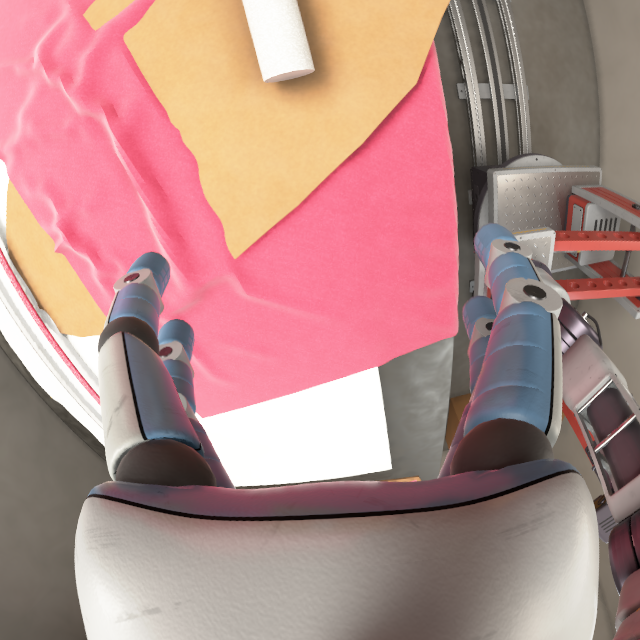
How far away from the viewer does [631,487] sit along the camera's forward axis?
6.92 inches

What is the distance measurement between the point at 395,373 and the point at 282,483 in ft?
1.731

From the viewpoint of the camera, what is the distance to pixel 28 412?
5.310 feet

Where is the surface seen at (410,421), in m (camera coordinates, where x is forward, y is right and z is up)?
(0.686, 0.210, -0.235)

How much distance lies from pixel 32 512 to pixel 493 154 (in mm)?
3485

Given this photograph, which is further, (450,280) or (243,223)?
(450,280)

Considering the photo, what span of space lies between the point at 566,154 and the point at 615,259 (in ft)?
1.788

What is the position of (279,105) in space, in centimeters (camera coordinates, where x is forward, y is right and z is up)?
(30.8, -4.7, 25.0)

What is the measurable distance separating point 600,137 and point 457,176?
813 millimetres

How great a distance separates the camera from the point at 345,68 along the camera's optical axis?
0.926 ft

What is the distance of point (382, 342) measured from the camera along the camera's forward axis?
53.4 cm

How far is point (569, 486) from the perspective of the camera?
1.07 inches

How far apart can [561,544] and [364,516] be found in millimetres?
25

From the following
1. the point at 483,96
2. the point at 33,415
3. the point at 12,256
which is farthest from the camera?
the point at 33,415

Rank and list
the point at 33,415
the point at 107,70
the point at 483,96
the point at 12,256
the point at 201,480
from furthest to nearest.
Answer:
the point at 33,415, the point at 483,96, the point at 12,256, the point at 107,70, the point at 201,480

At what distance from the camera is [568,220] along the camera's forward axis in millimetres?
801

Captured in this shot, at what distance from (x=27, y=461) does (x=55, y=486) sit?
13.06 inches

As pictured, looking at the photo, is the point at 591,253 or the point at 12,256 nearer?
the point at 12,256

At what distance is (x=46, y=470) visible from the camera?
1.614 metres

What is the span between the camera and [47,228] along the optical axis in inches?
14.28

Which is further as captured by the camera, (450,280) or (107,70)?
(450,280)

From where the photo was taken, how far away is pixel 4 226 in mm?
357

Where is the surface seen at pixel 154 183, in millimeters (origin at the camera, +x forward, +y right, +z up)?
(345, -215, 177)
